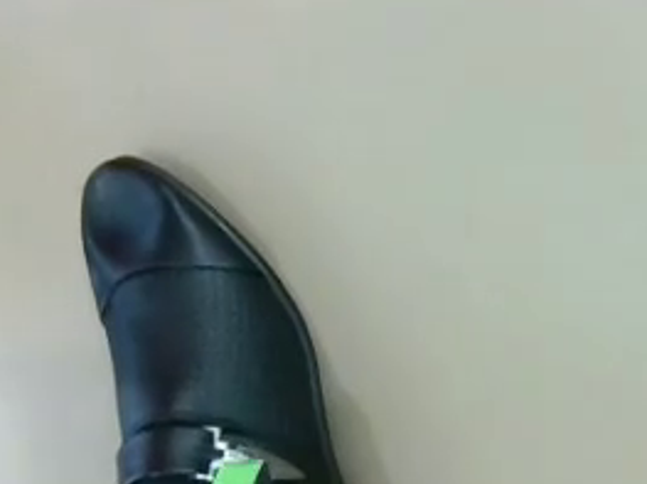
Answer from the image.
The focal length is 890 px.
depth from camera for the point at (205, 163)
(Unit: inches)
17.3 inches

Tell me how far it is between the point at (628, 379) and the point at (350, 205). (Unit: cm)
14.5 centimetres

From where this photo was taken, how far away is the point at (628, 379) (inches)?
13.7 inches

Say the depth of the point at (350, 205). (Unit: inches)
15.8 inches

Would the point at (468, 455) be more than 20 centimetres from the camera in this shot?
yes

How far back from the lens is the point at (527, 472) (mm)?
375 millimetres

